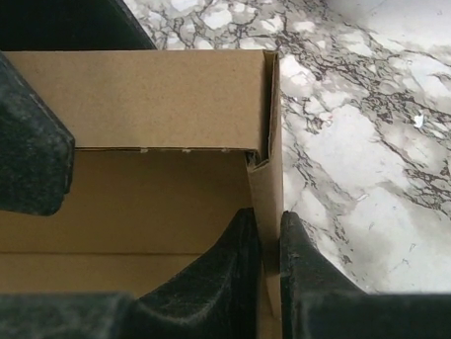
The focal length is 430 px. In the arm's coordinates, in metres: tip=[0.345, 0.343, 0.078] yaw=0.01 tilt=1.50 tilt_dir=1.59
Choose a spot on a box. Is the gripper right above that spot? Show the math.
Box: pixel (166, 113)
Spot straight below the gripper: (271, 219)
Error right in the picture ≈ -0.009 m
Error up in the picture ≈ -0.011 m (measured in the arm's xy plane; from this camera angle, the point appears above the landing spot)
Picture right, in the arm's axes = (cos(yaw), sin(yaw)) = (cos(0.01), sin(0.01)) = (1.000, 0.010)
Picture up, in the arm's axes = (-sin(yaw), cos(yaw)) = (-0.010, 1.000)
Move = error right × picture right + error up × picture up = -0.009 × (1.000, 0.010) + (-0.011) × (-0.010, 1.000) = (-0.009, -0.011) m
New position = tip + move = (0.345, 0.343) + (-0.009, -0.011) = (0.336, 0.332) m
Length of the move = √((-0.009)² + (-0.011)²) = 0.014 m
Lined up (within 0.02 m)? 0.014 < 0.02, so yes
